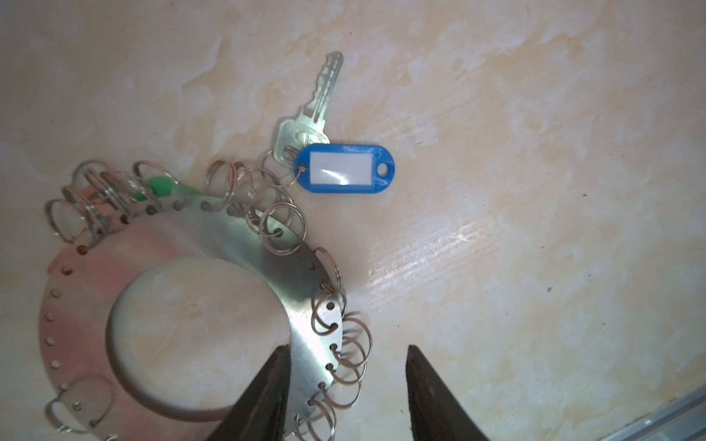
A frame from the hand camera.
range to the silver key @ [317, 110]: 4.6 in
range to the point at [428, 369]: 3.0 in
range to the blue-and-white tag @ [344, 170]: 4.7 in
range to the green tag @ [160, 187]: 4.5 in
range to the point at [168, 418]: 5.3 in
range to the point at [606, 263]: 5.9 in
